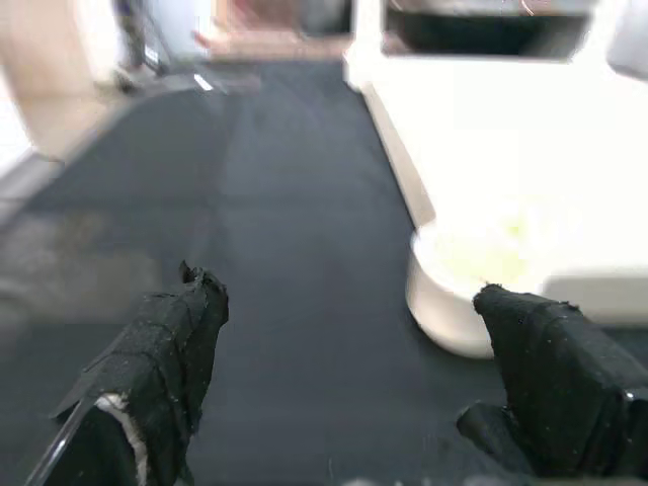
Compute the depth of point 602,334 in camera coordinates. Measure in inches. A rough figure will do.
3 inches
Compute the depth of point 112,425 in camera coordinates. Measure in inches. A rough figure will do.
2 inches
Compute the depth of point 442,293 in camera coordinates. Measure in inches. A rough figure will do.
7 inches
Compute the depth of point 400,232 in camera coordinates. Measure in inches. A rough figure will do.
11 inches
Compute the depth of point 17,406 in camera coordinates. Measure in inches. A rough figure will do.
7 inches
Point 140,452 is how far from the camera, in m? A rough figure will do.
0.06 metres
